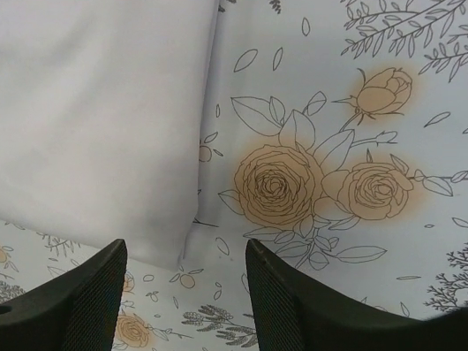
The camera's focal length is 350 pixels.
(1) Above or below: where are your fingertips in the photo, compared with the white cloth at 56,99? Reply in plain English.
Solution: In the photo, the fingertips are below the white cloth at 56,99.
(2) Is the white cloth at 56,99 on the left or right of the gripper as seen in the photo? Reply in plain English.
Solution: In the photo, the white cloth at 56,99 is found to the left of the gripper.
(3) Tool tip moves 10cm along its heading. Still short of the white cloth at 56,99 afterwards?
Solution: no
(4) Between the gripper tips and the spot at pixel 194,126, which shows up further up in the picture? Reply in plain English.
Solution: In the picture, the spot at pixel 194,126 appears further up.
